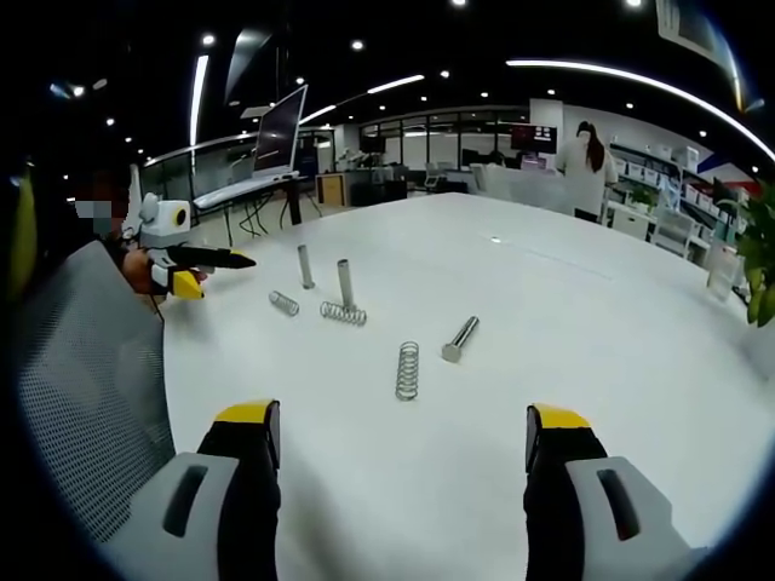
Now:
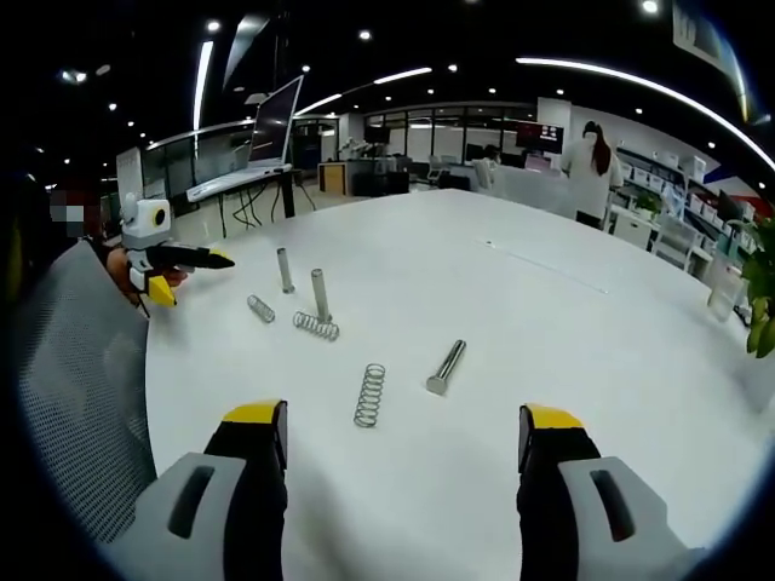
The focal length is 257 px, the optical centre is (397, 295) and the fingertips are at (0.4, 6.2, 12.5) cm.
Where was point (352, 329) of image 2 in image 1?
[378, 315]
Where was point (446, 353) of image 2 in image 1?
[465, 329]
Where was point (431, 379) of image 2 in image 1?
[447, 347]
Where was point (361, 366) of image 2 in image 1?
[392, 346]
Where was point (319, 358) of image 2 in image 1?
[346, 344]
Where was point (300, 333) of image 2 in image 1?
[327, 322]
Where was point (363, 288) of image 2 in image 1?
[383, 280]
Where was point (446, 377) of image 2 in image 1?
[460, 345]
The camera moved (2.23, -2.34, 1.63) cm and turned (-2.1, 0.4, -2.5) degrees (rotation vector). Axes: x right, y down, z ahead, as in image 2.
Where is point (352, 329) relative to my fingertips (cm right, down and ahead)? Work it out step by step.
In image 1: (378, 315)
Lens distortion: small
Without the rotation = (378, 315) rotated by (2.1, -0.4, 2.5) degrees = (376, 305)
Parallax in x = 376 - 352 = 24 px
Pixels from centre = 376 - 397 = -21 px
Depth = (focal length × move right - pixels from centre × move ahead) / parallax = (257 × 2.23 - (-21) × 1.63) / 24 = (573.11 - (-34.23)) / 24 = 607.34 / 24 = 25.3 cm
Right of the camera = (x - centre x) × depth / focal length = (352 - 397) × 25.3 / 257 = -4.4 cm
Down from the camera = (y - centre y) × depth / focal length = (329 - 295) × 25.3 / 257 = 3.3 cm
Offset = (right, down, depth) - fingertips = (-4.4, 3.3, 25.3) - (0.4, 6.2, 12.5) = (-4.8, -2.9, 12.8) cm
Would closing now pinch that exact spot? no
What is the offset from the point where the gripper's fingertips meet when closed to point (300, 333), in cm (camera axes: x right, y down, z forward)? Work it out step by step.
In image 1: (327, 322)
Lens distortion: too large to triangulate
Depth ≈ 24.6 cm
Right of the camera ≈ -9.8 cm
Down from the camera ≈ 3.8 cm
Offset = (right, down, depth) - fingertips = (-9.8, 3.8, 24.6) - (0.4, 6.2, 12.5) = (-10.2, -2.4, 12.1) cm
Would closing now pinch that exact spot? no
